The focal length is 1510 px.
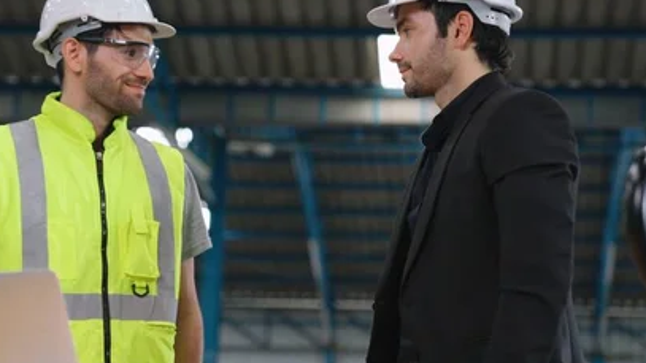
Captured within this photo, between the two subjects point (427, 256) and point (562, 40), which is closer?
point (427, 256)

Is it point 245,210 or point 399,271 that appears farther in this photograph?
point 245,210

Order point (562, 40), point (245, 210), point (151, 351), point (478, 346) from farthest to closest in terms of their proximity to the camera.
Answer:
1. point (245, 210)
2. point (562, 40)
3. point (151, 351)
4. point (478, 346)

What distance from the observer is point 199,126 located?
72.0ft

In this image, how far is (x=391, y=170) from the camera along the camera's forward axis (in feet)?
81.2

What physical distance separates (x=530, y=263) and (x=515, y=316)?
0.47 feet

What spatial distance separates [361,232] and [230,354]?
6626 millimetres

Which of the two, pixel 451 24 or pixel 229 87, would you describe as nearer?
pixel 451 24

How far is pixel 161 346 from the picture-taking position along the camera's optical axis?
472cm

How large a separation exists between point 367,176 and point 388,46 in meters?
5.16

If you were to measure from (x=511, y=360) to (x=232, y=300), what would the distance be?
90.4 feet

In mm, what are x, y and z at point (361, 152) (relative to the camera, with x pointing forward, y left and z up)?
(24151, -608, 456)

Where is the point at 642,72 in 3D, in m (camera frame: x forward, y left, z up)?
(21.00, -4.42, 1.52)

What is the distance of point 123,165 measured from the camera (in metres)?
4.89

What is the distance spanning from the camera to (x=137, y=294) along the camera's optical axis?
4.70 metres

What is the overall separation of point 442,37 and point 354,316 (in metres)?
27.5

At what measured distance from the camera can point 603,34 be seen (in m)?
20.1

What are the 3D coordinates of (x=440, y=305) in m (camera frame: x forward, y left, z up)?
(4.06, -0.31, -0.33)

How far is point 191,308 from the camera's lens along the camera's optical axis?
5054mm

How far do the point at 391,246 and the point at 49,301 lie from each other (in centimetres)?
157

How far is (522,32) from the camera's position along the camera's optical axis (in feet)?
65.9

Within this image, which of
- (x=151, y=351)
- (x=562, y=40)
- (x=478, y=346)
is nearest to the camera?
(x=478, y=346)

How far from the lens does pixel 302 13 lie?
66.9 ft
